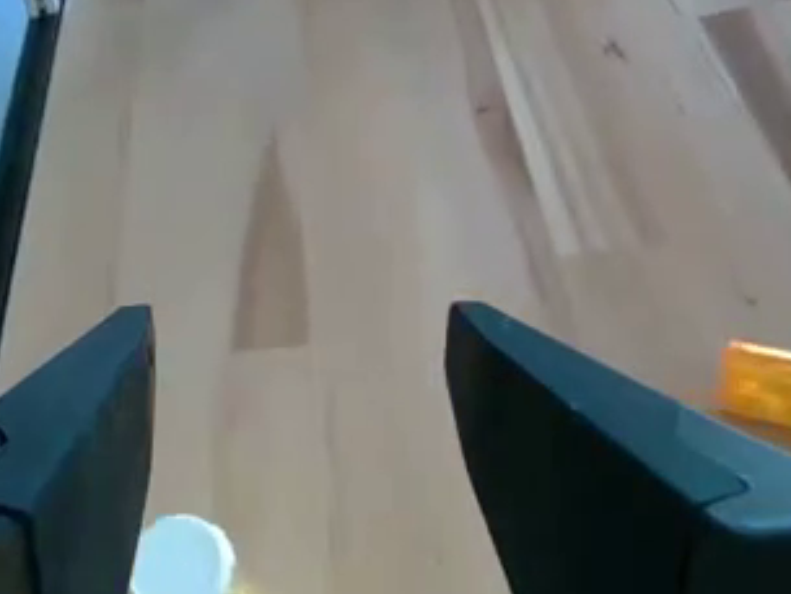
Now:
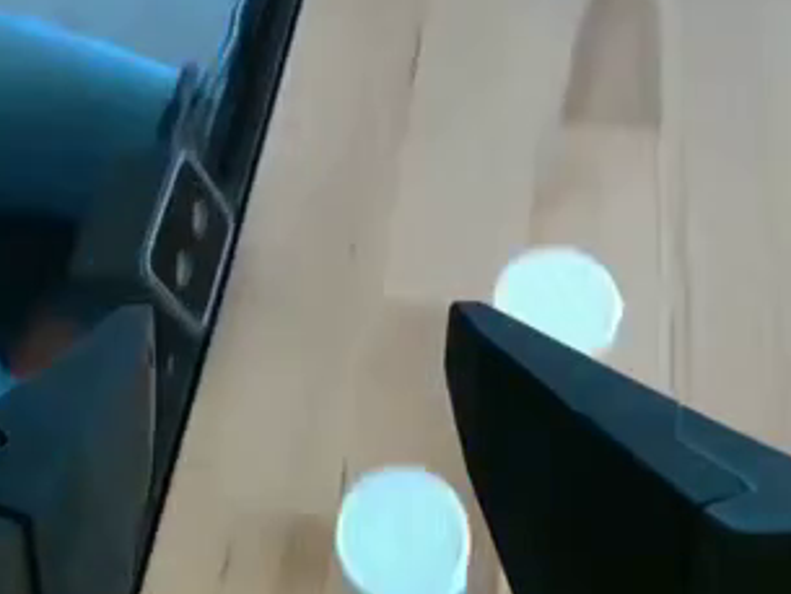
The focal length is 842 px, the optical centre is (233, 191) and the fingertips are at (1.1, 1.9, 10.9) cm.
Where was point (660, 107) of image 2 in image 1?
[307, 327]
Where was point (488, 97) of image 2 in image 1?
[174, 335]
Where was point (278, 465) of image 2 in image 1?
out of view
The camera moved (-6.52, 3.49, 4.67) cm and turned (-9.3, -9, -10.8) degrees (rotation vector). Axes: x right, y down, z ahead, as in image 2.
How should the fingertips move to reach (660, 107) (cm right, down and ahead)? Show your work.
In image 1: (307, 327)
Lens distortion: small
Corrected for the turn = (307, 327) rotated by (9.3, 9, 10.8) degrees = (426, 215)
Disparity in x = 426 - 660 = -234 px
Pixels from centre = 426 - 233 = 193 px
Depth = (focal length · move right - pixels from centre · move ahead) / disparity = (842 · (-6.52) - 193 · 4.67) / (-234) = (-5489.84 - 901.31) / (-234) = -6391.15 / (-234) = 27.3 cm
Right of the camera = (x - centre x) · depth / focal length = (660 - 233) · 27.3 / 842 = 13.8 cm
Down from the camera = (y - centre y) · depth / focal length = (107 - 191) · 27.3 / 842 = -2.7 cm
Offset = (right, down, depth) - fingertips = (13.8, -2.7, 27.3) - (1.1, 1.9, 10.9) = (12.7, -4.6, 16.4) cm
If I closed now, would that point be between the fingertips? no
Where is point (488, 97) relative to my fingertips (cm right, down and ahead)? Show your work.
In image 1: (174, 335)
Lens distortion: small
Corrected for the turn = (174, 335) rotated by (9.3, 9, 10.8) degrees = (293, 196)
Disparity in x = 293 - 488 = -195 px
Pixels from centre = 293 - 233 = 60 px
Depth = (focal length · move right - pixels from centre · move ahead) / disparity = (842 · (-6.52) - 60 · 4.67) / (-195) = (-5489.84 - 280.2) / (-195) = -5770.04 / (-195) = 29.6 cm
Right of the camera = (x - centre x) · depth / focal length = (488 - 233) · 29.6 / 842 = 9.0 cm
Down from the camera = (y - centre y) · depth / focal length = (97 - 191) · 29.6 / 842 = -3.3 cm
Offset = (right, down, depth) - fingertips = (9.0, -3.3, 29.6) - (1.1, 1.9, 10.9) = (7.9, -5.2, 18.7) cm
If I closed now, would that point be between the fingertips? no
